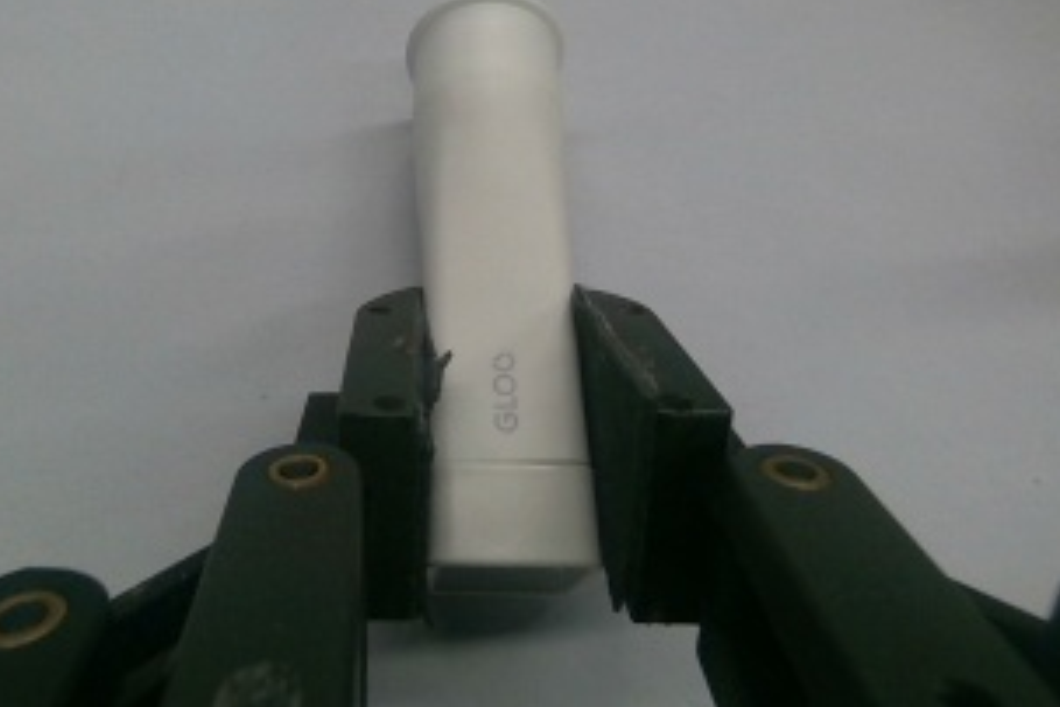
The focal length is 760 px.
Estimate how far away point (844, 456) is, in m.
0.115
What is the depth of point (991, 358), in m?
0.126
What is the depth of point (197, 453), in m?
0.107
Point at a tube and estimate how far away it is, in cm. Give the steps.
Pixel: (498, 274)
Opposite edges: (426, 284), (573, 278)
Apparent span = sqrt((573 - 426)^2 + (284 - 278)^2) = 147 px
Actual span ≈ 1.8 cm
Distance = focal length * actual span / apparent span = 760 * 1.8 / 147 = 9.3 cm
